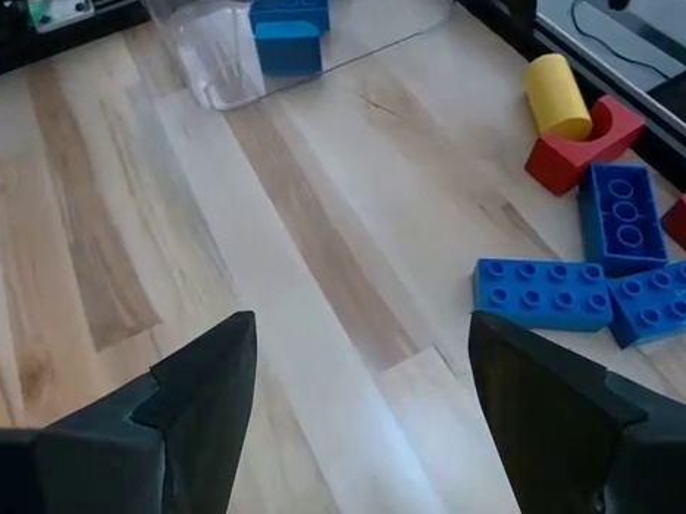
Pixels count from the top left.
[request] Which side of the blue brick near x=677, y=298, left or right as the camera sees it, would you poke so that it slides closer to the red block near x=563, y=156?
[reply] Right.
[request] If grasping right here misses the red block near x=563, y=156, should the retry be further to the right or left in the camera view?
[reply] Right.
[request] Which way would a fan aimed from the blue brick near x=677, y=298 at the blue block near x=547, y=294 push the air, left or right as seen by the camera?
[reply] Left.
[request] Reading the photo left to right like a line of English text, do you come to the blue block near x=547, y=294 after or before the photo's centre?
[reply] After.
[request] To centre the yellow cylinder block near x=555, y=102, which direction would be counterproductive to pan, left or right?
[reply] Left.
